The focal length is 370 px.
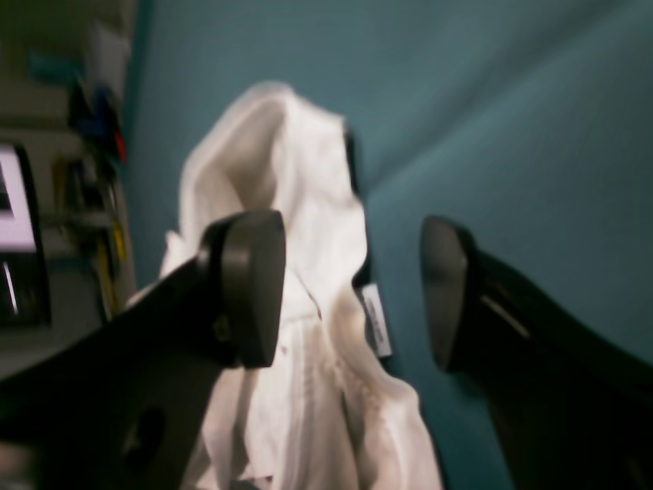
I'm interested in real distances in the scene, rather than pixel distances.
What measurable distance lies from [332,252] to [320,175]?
3.4 cm

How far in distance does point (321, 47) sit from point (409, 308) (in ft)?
0.427

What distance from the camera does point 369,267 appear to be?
153mm

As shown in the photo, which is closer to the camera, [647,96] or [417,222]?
[647,96]

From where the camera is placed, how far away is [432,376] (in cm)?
12.7

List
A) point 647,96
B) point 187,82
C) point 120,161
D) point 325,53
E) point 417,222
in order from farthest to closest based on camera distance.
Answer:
point 120,161 > point 187,82 > point 325,53 > point 417,222 > point 647,96

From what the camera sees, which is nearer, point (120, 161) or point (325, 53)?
point (325, 53)

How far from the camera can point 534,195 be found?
0.094 m

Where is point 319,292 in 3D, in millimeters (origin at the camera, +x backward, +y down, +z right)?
(-171, 22, -3)

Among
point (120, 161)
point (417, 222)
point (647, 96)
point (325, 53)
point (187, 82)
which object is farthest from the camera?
point (120, 161)

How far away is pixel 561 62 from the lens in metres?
0.087

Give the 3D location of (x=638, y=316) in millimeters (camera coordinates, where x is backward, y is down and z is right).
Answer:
(-75, 15, 67)

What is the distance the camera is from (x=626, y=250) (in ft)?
0.252

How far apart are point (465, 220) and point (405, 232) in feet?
0.088

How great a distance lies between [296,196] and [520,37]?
117 millimetres

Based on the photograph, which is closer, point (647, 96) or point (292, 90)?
point (647, 96)

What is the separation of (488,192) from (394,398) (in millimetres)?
82

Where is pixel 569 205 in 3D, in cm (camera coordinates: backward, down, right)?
(-8.7, -1.0, 5.9)

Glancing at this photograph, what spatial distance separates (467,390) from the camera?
0.116 m

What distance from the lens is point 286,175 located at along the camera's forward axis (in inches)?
7.45

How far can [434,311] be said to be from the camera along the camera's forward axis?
0.093 m

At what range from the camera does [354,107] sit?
0.159 m

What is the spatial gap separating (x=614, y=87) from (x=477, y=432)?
0.102 meters
